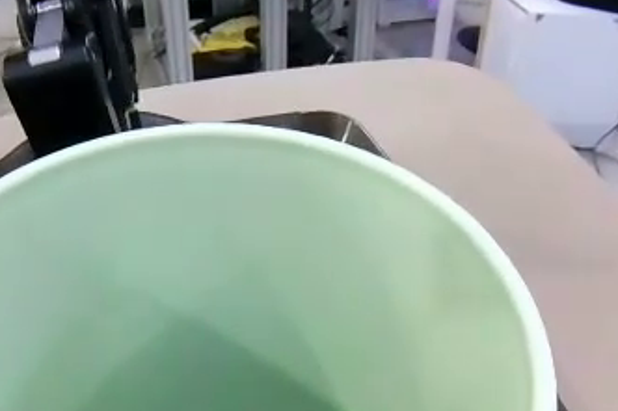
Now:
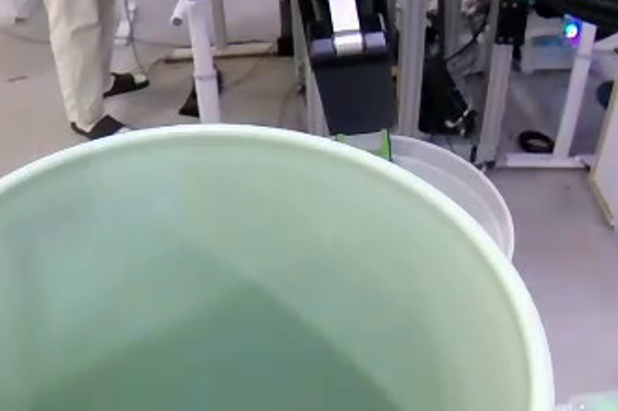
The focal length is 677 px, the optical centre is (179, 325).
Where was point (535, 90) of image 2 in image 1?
[395, 41]
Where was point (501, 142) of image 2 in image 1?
hidden
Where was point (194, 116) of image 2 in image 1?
hidden
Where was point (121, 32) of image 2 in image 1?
out of view
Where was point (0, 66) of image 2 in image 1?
out of view
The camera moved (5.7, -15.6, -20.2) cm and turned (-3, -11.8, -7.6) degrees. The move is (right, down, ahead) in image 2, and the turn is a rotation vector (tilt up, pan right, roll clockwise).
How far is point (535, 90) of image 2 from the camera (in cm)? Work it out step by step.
Match in image 1: (395, 41)
Lens distortion: too large to triangulate
Depth ~ 234.0 cm
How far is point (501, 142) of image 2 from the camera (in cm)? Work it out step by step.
Match in image 1: hidden, so can't triangulate
Depth ~ 214.1 cm
